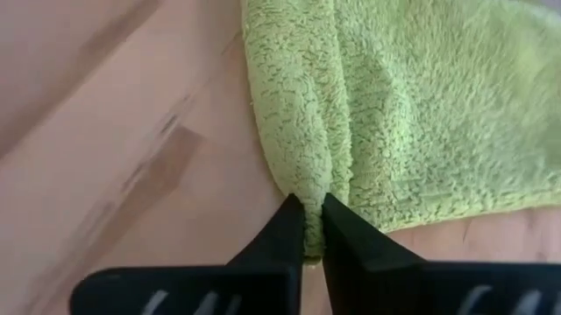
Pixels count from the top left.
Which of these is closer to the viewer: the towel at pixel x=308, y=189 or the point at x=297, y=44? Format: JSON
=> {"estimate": "towel at pixel x=308, y=189"}
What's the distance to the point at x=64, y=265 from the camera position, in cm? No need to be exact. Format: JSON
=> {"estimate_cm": 9}
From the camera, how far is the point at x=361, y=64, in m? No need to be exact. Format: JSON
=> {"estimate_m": 0.14}
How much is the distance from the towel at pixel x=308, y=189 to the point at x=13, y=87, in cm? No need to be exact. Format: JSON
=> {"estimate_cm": 11}
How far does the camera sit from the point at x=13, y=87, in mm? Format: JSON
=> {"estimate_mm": 103}
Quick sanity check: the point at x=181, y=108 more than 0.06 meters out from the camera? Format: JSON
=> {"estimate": true}
